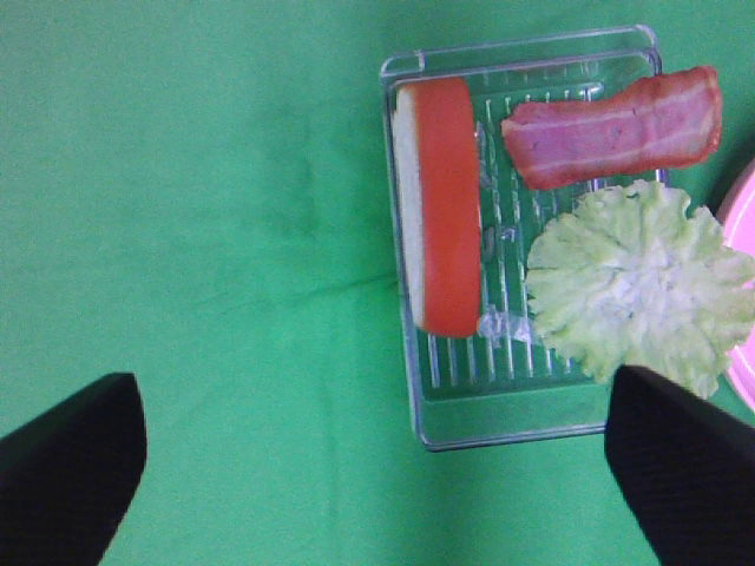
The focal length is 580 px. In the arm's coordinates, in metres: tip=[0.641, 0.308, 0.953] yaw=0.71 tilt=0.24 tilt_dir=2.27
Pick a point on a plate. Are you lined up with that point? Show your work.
Plate: at (737, 209)
Going straight down, the gripper lands at: (367, 267)
Error right in the picture ≈ 0.194 m
Error up in the picture ≈ 0.038 m
Picture right, in the arm's axes = (cos(yaw), sin(yaw)) = (cos(0.71), sin(0.71)) = (0.758, 0.652)
Picture up, in the arm's axes = (-sin(yaw), cos(yaw)) = (-0.652, 0.758)
Move = error right × picture right + error up × picture up = 0.194 × (0.758, 0.652) + 0.038 × (-0.652, 0.758) = (0.122, 0.155) m
Goal = tip + move = (0.641, 0.308) + (0.122, 0.155) = (0.763, 0.463) m
Length of the move = √(0.122² + 0.155²) = 0.197 m
Lined up (within 0.02 m)? 0.197 ≥ 0.02, so no
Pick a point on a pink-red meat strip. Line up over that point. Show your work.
Pink-red meat strip: at (662, 123)
Going straight down, the gripper lands at: (367, 267)
Error right in the picture ≈ 0.139 m
Error up in the picture ≈ 0.079 m
Picture right, in the arm's axes = (cos(yaw), sin(yaw)) = (cos(0.71), sin(0.71)) = (0.758, 0.652)
Picture up, in the arm's axes = (-sin(yaw), cos(yaw)) = (-0.652, 0.758)
Move = error right × picture right + error up × picture up = 0.139 × (0.758, 0.652) + 0.079 × (-0.652, 0.758) = (0.054, 0.151) m
Goal = tip + move = (0.641, 0.308) + (0.054, 0.151) = (0.695, 0.459) m
Length of the move = √(0.054² + 0.151²) = 0.160 m
Already lined up (within 0.02 m)? 0.160 ≥ 0.02, so no
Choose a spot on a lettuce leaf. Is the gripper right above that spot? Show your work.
Lettuce leaf: at (635, 282)
Going straight down, the gripper lands at: (367, 267)
Error right in the picture ≈ 0.138 m
Error up in the picture ≈ 0.000 m
Picture right, in the arm's axes = (cos(yaw), sin(yaw)) = (cos(0.71), sin(0.71)) = (0.758, 0.652)
Picture up, in the arm's axes = (-sin(yaw), cos(yaw)) = (-0.652, 0.758)
Move = error right × picture right + error up × picture up = 0.138 × (0.758, 0.652) + 0.000 × (-0.652, 0.758) = (0.105, 0.090) m
Goal = tip + move = (0.641, 0.308) + (0.105, 0.090) = (0.746, 0.398) m
Length of the move = √(0.105² + 0.090²) = 0.138 m
Lined up (within 0.02 m)? 0.138 ≥ 0.02, so no
